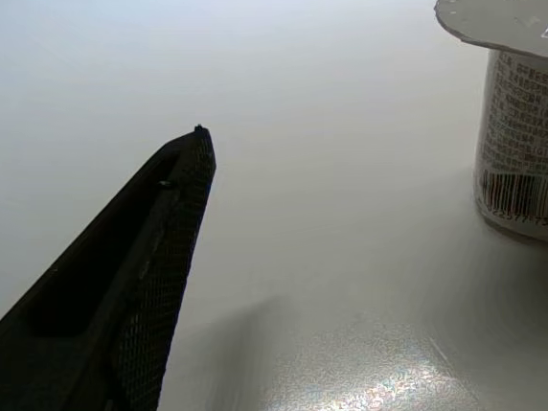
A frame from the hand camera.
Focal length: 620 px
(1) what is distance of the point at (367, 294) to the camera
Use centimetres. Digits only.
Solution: 14.9
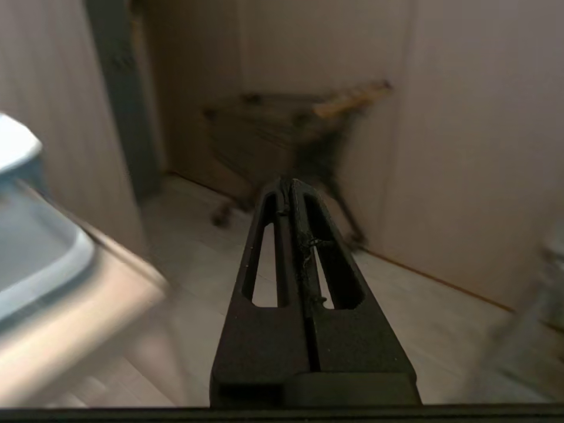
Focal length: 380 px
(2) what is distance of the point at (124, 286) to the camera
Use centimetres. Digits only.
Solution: 74.5
